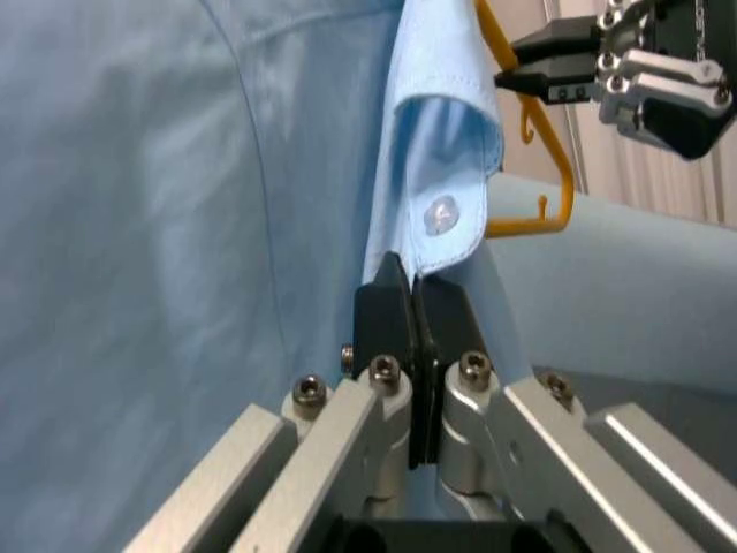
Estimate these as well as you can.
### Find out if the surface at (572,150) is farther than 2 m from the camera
no

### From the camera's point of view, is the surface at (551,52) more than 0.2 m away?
yes

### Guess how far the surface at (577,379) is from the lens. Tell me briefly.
Depth: 0.733 m.

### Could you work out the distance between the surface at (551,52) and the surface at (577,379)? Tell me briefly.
I'd say 0.622 m.

